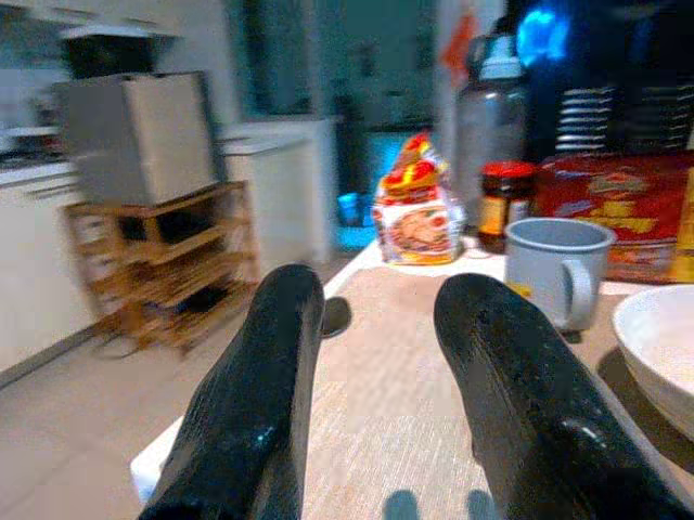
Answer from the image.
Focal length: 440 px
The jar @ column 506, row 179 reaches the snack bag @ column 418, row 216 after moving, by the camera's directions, 10.3 cm to the left, 4.3 cm down and 0.3 cm back.
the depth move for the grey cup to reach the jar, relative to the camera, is farther
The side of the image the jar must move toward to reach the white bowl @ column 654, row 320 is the right.
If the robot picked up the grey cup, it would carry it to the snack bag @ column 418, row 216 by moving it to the left in the frame.
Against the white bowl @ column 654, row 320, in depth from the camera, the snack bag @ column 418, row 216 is farther.
